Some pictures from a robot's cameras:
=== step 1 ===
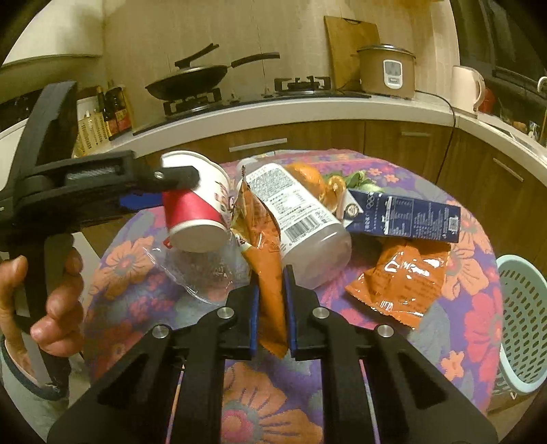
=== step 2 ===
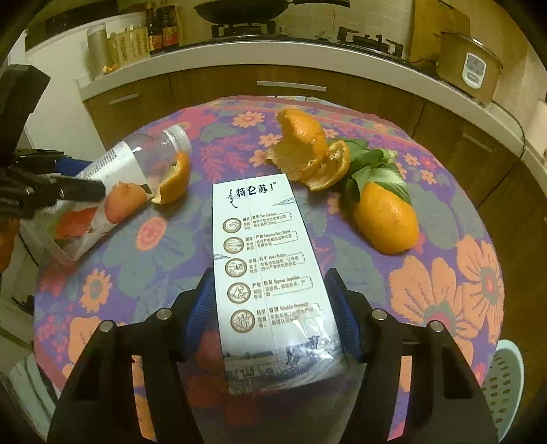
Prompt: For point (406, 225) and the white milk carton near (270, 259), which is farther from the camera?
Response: Point (406, 225)

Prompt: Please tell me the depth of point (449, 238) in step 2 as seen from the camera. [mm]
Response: Roughly 154 mm

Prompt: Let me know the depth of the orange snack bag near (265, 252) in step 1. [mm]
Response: Roughly 104 mm

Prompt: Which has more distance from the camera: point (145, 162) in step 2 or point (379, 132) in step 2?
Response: Point (379, 132) in step 2

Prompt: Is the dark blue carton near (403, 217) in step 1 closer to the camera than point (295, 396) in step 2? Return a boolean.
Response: False

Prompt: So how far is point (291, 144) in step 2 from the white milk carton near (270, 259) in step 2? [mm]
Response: Roughly 119 mm

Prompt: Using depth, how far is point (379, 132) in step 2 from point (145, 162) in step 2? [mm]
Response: Roughly 312 mm

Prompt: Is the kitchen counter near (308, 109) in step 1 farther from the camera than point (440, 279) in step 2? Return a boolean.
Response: True

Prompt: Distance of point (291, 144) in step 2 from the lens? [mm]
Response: Roughly 178 mm

